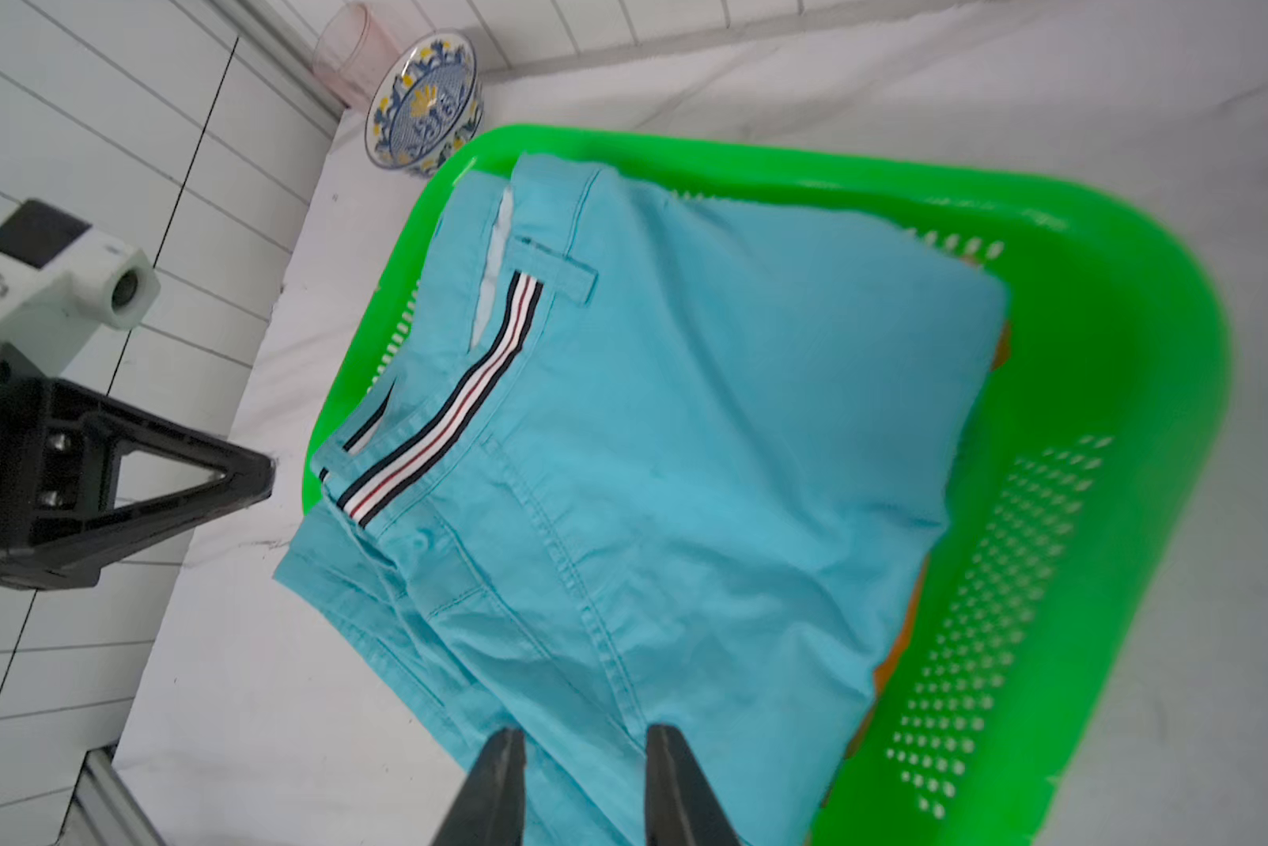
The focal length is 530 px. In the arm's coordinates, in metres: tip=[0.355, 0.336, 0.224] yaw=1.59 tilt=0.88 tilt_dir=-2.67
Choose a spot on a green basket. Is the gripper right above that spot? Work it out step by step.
Green basket: at (1091, 427)
Spot straight below the gripper: (738, 695)
Gap right in the image: about 0.119 m
Gap up in the image: about 0.083 m
Image right, in the arm's axes = (cos(yaw), sin(yaw)) = (cos(1.59), sin(1.59)) = (-0.019, 1.000)
Image up, in the arm's axes = (-sin(yaw), cos(yaw)) = (-1.000, -0.019)
Move = gap right * image right + gap up * image up = 0.119 * (-0.019, 1.000) + 0.083 * (-1.000, -0.019) = (-0.085, 0.117) m
Target = tip + move = (0.355, 0.336) + (-0.085, 0.117) = (0.270, 0.453) m
Distance to move = sqrt((-0.085)^2 + 0.117^2) = 0.145 m
Lined up (within 0.02 m)? 0.145 >= 0.02, so no
